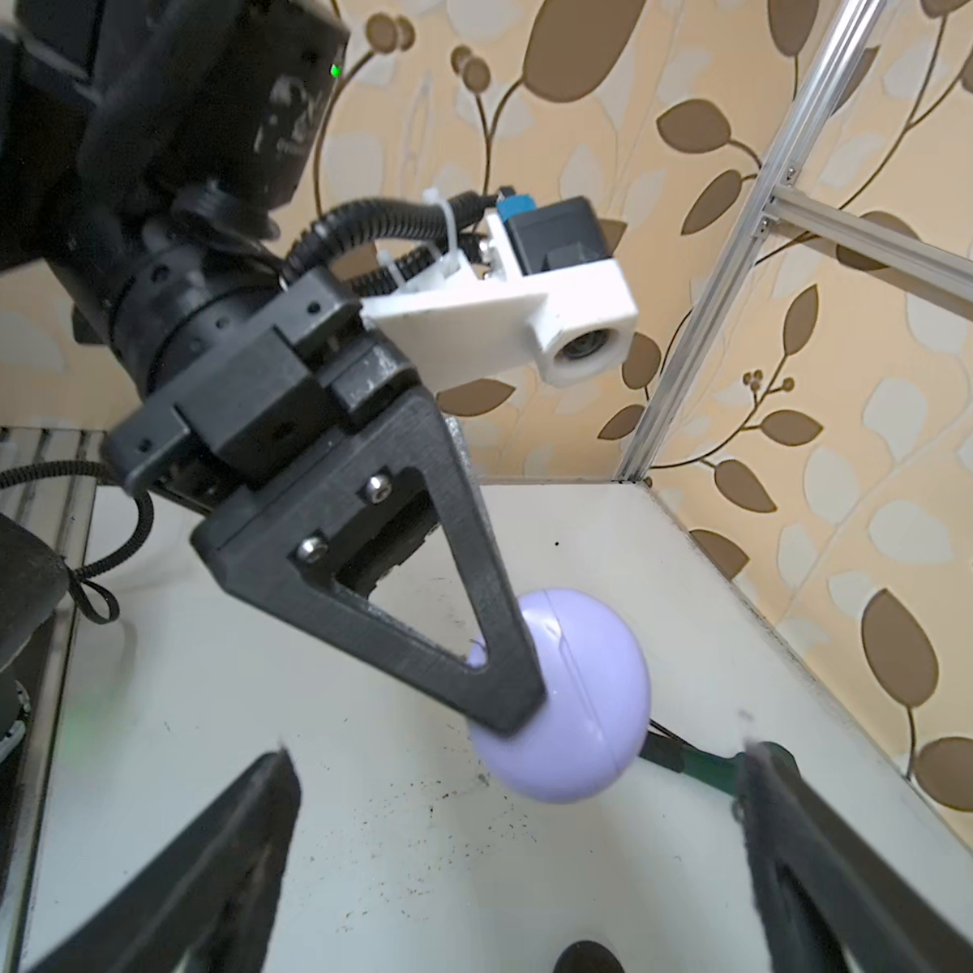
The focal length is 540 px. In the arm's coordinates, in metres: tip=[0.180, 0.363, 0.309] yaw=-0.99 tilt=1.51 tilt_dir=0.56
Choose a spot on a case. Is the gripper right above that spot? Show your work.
Case: pixel (569, 700)
Going straight down, the gripper lands: below the image
Gap right in the image ≈ 0.021 m
Gap up in the image ≈ 0.034 m
Image right, in the arm's axes = (cos(yaw), sin(yaw)) = (cos(-0.99), sin(-0.99)) = (0.549, -0.836)
Image up, in the arm's axes = (-sin(yaw), cos(yaw)) = (0.836, 0.549)
Move = gap right · image right + gap up · image up = 0.021 · (0.549, -0.836) + 0.034 · (0.836, 0.549) = (0.040, 0.001) m
Goal = tip + move = (0.180, 0.363) + (0.040, 0.001) = (0.220, 0.364) m
Length of the move = √(0.040² + 0.001²) = 0.040 m
Lined up (within 0.02 m)? 0.040 ≥ 0.02, so no
